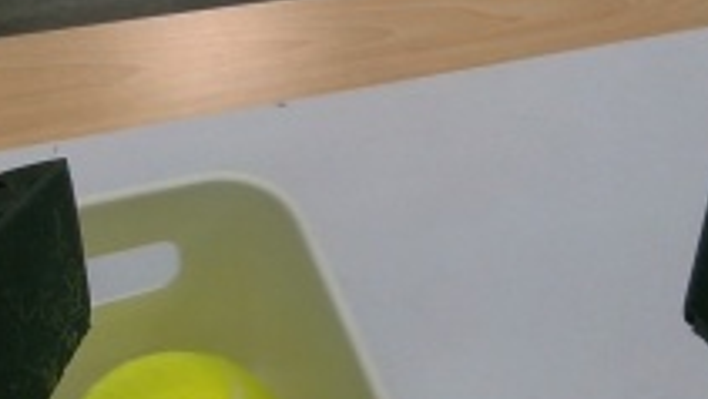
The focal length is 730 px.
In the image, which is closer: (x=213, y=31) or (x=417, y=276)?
(x=417, y=276)

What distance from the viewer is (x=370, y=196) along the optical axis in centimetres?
31.8

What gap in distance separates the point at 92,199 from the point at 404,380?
137 millimetres

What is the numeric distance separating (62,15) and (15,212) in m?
1.411

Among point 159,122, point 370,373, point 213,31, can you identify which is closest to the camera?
point 370,373

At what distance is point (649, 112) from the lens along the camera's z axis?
38.1 centimetres

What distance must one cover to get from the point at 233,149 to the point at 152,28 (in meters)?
0.117

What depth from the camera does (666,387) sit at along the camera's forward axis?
0.912 ft

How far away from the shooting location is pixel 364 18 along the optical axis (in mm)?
431

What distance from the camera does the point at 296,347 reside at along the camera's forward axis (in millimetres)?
194

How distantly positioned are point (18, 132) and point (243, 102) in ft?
0.355

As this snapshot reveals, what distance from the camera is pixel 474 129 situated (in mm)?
355

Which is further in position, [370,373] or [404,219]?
[404,219]

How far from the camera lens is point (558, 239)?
0.318 meters

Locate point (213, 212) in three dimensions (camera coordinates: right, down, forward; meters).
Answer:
(-0.038, 0.004, 0.194)

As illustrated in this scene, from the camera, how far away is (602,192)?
34.0 centimetres

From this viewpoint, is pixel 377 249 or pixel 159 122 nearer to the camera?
pixel 377 249

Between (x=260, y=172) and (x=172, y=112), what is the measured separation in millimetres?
74

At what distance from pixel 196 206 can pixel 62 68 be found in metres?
0.220

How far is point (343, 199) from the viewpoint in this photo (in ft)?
1.032

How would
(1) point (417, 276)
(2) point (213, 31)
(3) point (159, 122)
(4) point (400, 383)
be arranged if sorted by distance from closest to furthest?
(4) point (400, 383), (1) point (417, 276), (3) point (159, 122), (2) point (213, 31)

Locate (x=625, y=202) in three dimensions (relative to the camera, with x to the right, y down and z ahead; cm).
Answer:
(12.5, 0.2, 33.8)

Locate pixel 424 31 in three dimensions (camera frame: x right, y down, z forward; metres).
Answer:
(0.040, -0.096, 0.432)
